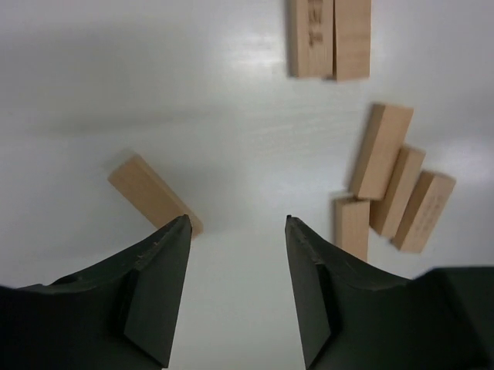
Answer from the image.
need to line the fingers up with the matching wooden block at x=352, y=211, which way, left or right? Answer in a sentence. To reach the matching wooden block at x=352, y=211, the hand has to go right.
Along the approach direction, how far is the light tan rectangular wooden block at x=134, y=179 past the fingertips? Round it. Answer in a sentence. The fingertips would draw even with the light tan rectangular wooden block at x=134, y=179 after a forward move of 6 centimeters.
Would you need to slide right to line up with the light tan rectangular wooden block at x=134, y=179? No.
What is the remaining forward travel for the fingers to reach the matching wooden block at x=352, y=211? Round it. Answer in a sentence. Looking down the gripper's axis, the fingertips are behind the matching wooden block at x=352, y=211 by 6 centimeters.
